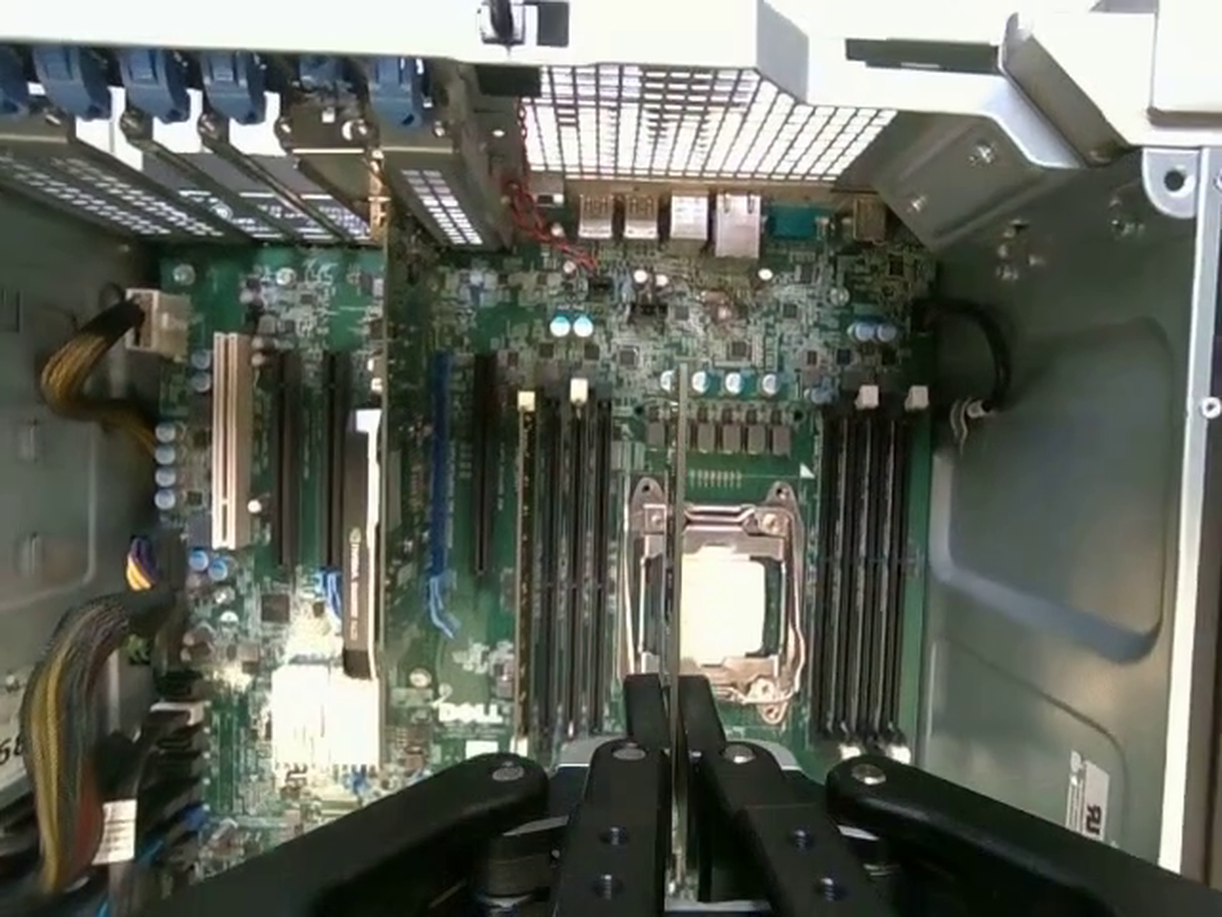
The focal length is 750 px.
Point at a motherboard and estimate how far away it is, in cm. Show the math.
Location: (430, 459)
Edge pixels: (189, 561), (928, 466)
Size in pixels = √((928 − 189)² + (561 − 466)²) = 745 px
Physical size ≈ 30.7 cm
Distance = focal length × physical size ÷ size in pixels = 750 × 30.7 ÷ 745 = 30.9 cm
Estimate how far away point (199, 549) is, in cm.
30.9
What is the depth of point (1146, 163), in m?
0.165
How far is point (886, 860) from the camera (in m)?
0.096
